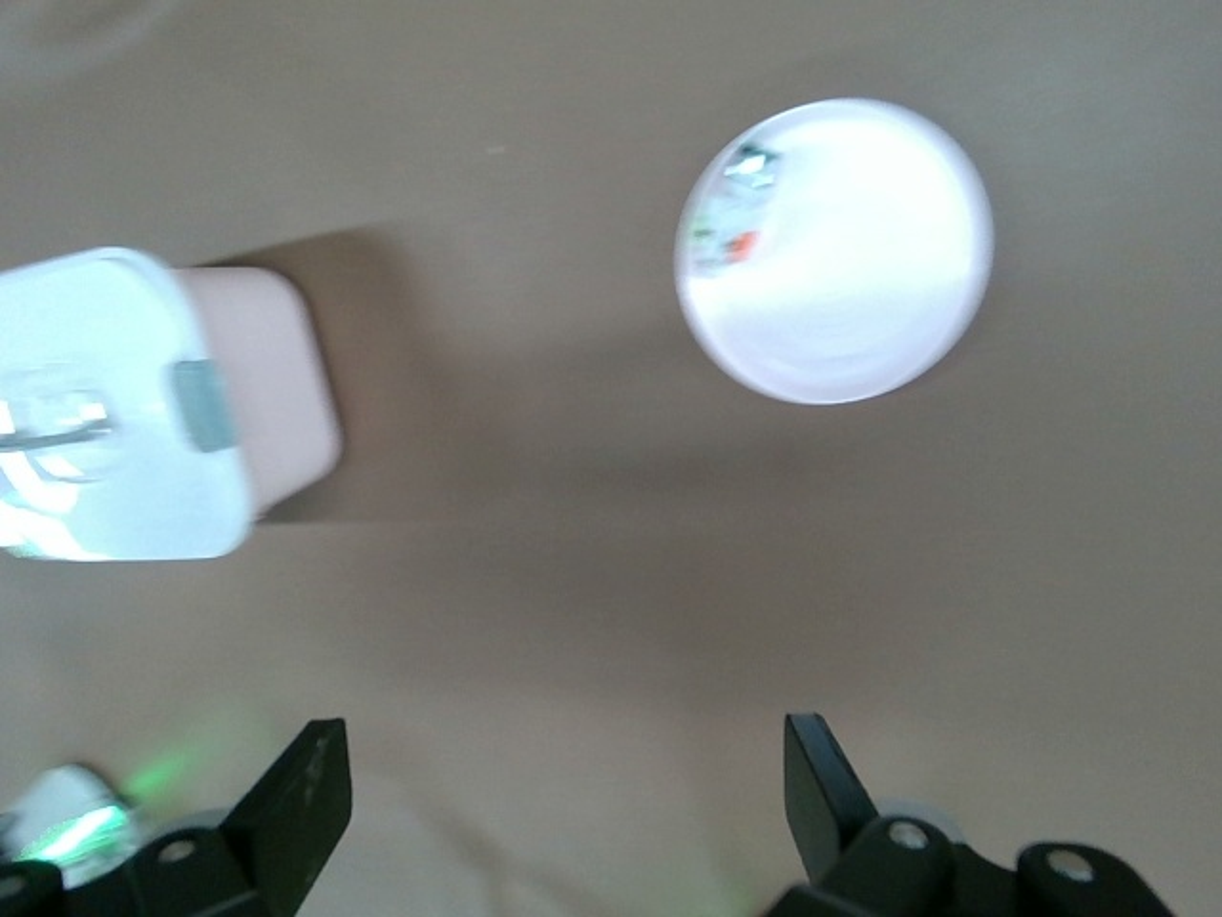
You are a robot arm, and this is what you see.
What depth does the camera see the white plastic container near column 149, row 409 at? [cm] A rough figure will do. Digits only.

54

